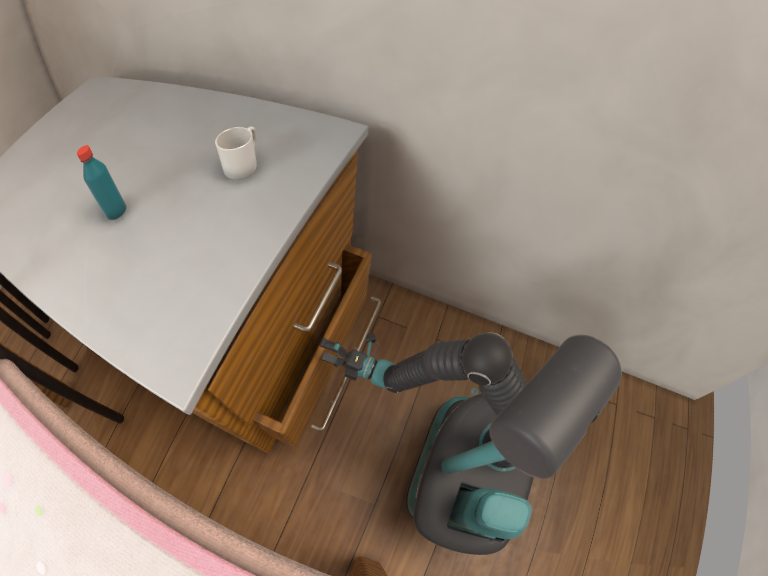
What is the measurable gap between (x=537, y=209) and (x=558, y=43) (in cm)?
54.9

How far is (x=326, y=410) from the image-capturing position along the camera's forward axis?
1.46 metres

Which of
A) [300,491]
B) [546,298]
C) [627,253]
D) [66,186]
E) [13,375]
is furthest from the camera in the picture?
[546,298]

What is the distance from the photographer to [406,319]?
5.605 ft

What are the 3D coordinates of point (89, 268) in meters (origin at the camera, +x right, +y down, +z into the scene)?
(-0.654, -0.043, 0.671)

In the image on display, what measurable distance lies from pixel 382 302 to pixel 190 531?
1296mm

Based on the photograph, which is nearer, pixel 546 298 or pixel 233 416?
pixel 233 416

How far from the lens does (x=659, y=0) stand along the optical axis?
50.1 centimetres

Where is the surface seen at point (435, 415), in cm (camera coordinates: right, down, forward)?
(20.3, 50.4, 144.1)

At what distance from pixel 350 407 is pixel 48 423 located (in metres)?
1.10

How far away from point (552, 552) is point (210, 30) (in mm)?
2336

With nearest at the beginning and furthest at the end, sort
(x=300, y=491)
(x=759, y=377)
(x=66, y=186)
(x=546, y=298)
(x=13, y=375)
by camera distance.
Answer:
1. (x=13, y=375)
2. (x=66, y=186)
3. (x=300, y=491)
4. (x=546, y=298)
5. (x=759, y=377)

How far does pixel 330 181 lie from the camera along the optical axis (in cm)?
87.8

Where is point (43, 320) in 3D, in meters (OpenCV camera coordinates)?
(-1.774, 0.169, 1.423)

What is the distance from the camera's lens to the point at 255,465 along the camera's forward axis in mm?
1309

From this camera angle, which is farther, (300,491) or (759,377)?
(759,377)

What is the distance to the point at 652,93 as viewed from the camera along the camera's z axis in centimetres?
68.4

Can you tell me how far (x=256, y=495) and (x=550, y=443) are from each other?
1.24 m

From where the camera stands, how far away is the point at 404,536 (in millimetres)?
1230

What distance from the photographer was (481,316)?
1.75 metres

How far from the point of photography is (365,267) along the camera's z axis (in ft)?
4.29

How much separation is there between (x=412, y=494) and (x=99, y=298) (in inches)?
44.88

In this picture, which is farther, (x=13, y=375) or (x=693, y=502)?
(x=693, y=502)
